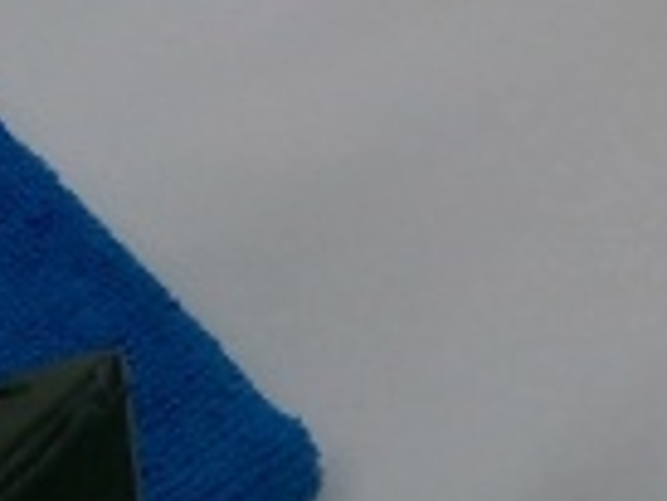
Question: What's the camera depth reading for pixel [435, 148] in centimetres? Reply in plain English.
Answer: Around 21.3 cm.

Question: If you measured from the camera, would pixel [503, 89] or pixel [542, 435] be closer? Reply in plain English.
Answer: Pixel [542, 435] is nearer.

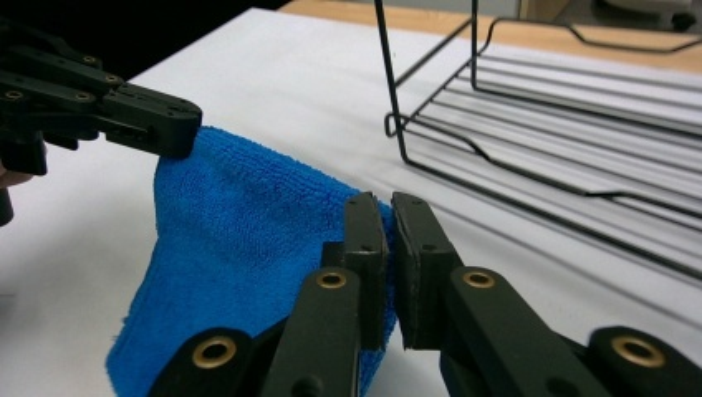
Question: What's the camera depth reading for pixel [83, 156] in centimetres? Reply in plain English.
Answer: Around 39.0 cm.

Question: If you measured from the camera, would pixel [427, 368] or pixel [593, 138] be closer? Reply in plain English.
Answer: Pixel [427, 368] is nearer.

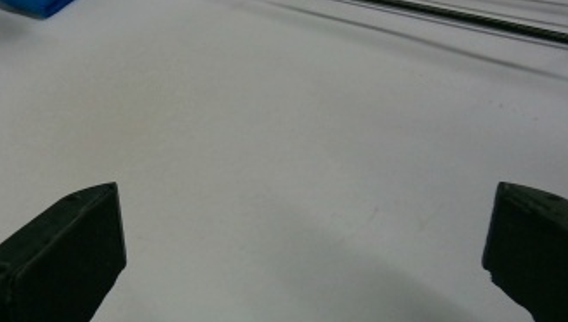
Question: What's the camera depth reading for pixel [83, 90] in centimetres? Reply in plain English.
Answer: Around 26.5 cm.

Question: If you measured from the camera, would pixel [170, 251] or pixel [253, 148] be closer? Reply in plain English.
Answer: Pixel [170, 251] is nearer.

